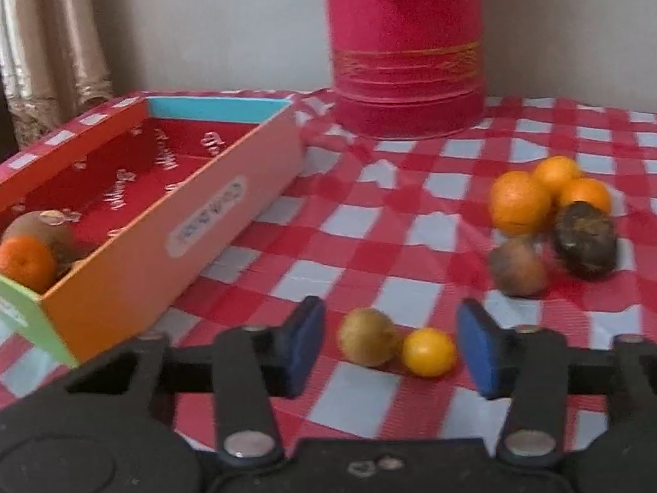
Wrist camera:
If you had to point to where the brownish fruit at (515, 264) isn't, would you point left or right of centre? left
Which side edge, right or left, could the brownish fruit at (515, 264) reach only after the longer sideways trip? left
